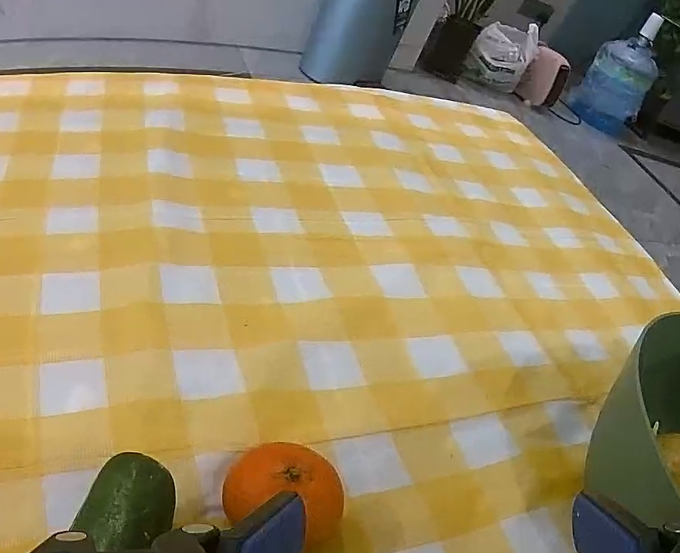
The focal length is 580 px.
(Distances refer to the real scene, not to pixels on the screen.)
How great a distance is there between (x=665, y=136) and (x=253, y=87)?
289.3cm

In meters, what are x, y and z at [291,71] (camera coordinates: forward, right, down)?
(1.618, -0.152, -0.592)

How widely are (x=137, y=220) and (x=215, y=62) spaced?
1.358 metres

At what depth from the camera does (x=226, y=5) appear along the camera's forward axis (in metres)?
1.510

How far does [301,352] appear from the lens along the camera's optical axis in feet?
0.922

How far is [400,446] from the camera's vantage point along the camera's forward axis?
0.838ft

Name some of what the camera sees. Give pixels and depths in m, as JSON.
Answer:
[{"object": "cucumber", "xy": [127, 505], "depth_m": 0.166}, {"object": "bowl", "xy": [624, 435], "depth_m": 0.214}]

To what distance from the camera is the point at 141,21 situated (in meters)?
1.446

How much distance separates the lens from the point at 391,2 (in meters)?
1.446

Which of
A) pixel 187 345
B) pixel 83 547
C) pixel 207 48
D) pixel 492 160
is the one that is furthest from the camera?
pixel 207 48

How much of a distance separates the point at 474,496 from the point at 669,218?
1.968 meters

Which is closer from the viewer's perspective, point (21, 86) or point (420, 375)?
point (420, 375)

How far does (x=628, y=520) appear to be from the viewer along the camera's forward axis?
0.104m

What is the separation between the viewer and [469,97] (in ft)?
6.439

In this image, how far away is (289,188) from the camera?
384mm

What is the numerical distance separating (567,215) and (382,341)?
281 millimetres

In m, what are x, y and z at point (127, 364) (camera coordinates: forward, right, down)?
(0.245, -0.095, 0.035)

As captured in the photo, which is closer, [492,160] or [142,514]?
[142,514]
